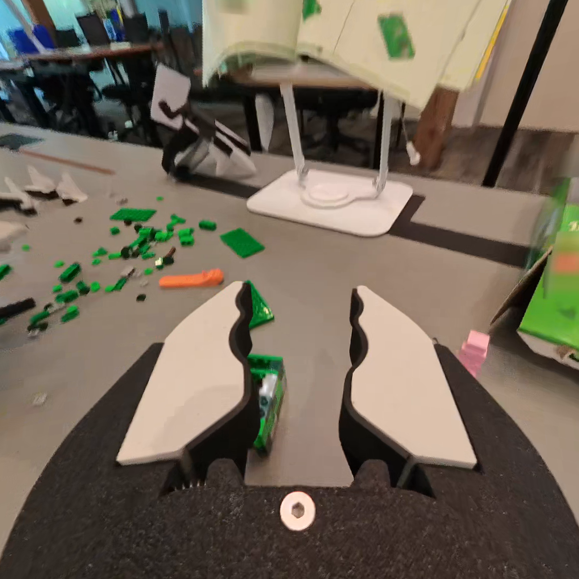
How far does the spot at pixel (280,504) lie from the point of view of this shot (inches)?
Approximately 1.9 inches.

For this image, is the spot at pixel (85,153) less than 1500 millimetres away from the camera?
Yep.

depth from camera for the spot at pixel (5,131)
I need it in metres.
Approximately 1.191 metres.

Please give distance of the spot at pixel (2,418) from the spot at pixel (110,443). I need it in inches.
Approximately 10.3 inches.

